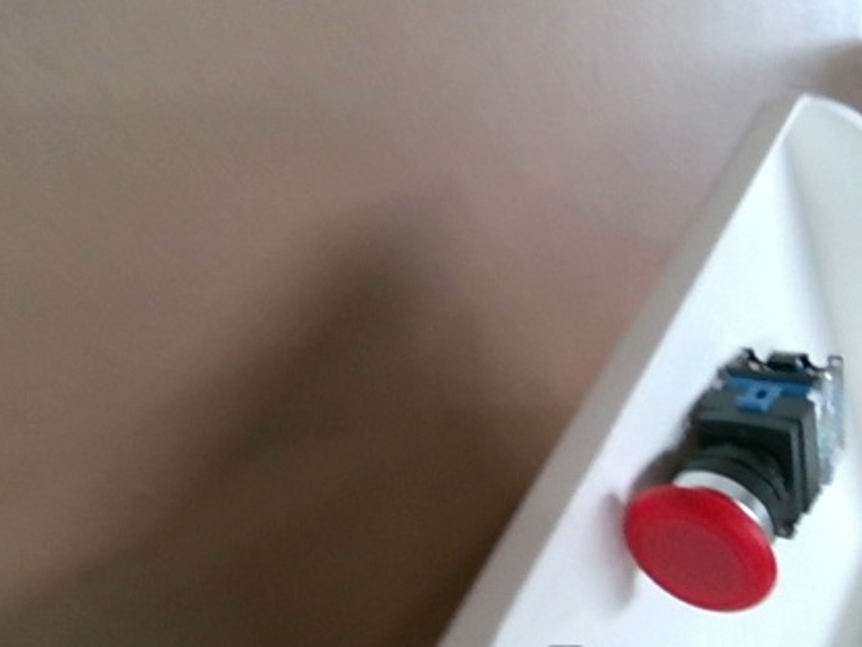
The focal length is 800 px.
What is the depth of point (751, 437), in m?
0.20
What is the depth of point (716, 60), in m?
0.48
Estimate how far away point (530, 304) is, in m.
0.40
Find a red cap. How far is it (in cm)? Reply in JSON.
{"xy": [691, 536], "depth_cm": 19.1}
